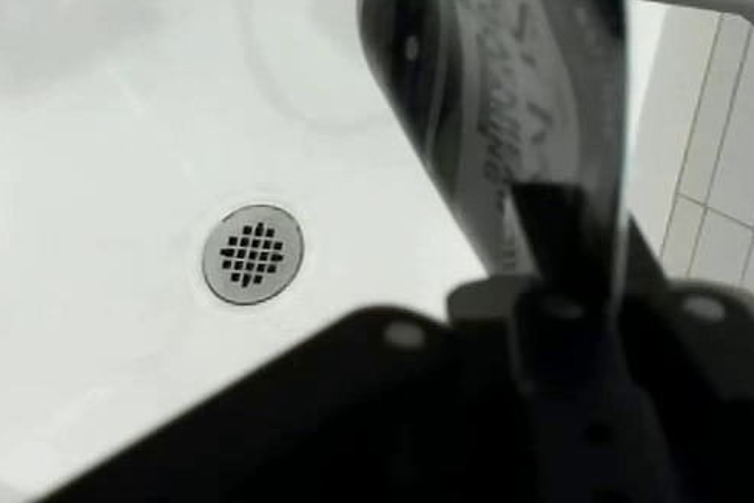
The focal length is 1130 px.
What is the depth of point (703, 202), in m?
1.359
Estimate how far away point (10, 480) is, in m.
1.177
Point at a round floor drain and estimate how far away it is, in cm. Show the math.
Pixel: (253, 250)
Opposite edges: (202, 255), (301, 255)
Size in the image = 301 - 202 = 99 px
Real size ≈ 11.5 cm
Distance = focal length × real size / size in the image = 1130 × 11.5 / 99 = 131.3 cm
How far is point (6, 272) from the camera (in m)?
1.117
